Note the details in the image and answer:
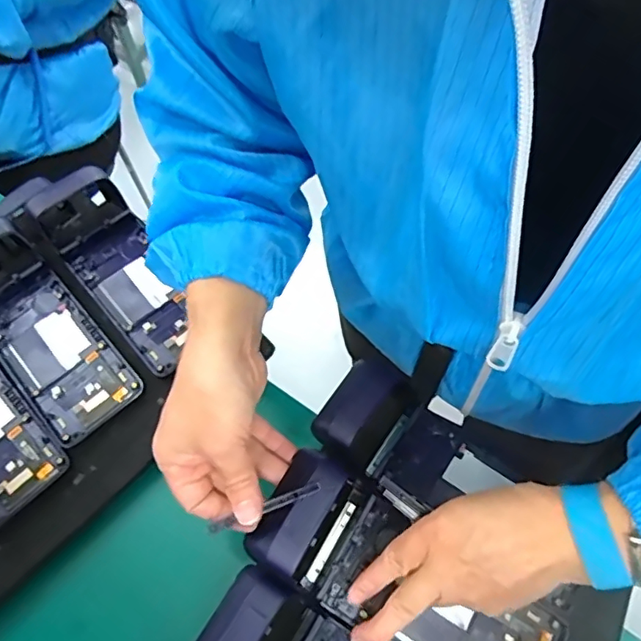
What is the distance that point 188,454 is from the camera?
0.316m

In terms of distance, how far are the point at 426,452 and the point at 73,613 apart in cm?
29.9

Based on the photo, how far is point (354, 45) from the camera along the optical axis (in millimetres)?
212

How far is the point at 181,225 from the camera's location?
0.331 meters

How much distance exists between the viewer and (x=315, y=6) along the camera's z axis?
20.0cm

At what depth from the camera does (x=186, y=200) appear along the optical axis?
12.58 inches

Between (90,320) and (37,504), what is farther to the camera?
(90,320)

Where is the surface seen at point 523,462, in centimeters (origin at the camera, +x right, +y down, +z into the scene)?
(16.4, 11.5, 43.6)

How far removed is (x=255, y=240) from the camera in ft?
1.070

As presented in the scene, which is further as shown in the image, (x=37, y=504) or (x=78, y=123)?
(x=78, y=123)

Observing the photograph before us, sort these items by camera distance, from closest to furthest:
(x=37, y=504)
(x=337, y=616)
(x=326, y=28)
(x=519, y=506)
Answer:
(x=326, y=28)
(x=519, y=506)
(x=337, y=616)
(x=37, y=504)

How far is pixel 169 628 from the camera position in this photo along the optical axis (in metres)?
0.396

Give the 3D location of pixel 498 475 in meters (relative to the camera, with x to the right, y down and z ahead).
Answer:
(0.142, 0.124, 0.429)

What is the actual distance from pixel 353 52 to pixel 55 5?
0.711 metres

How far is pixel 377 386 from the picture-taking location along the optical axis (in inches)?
16.84

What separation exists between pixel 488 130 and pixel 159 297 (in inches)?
15.37

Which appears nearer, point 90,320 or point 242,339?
point 242,339

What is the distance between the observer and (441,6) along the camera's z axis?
18.7 centimetres

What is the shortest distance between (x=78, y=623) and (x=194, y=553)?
0.100 m

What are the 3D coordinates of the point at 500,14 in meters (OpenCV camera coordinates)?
(0.054, -0.092, 0.161)

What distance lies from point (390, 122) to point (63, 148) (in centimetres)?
80.4

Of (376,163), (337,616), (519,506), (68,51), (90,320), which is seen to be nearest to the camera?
(376,163)

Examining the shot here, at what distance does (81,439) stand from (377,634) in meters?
0.273
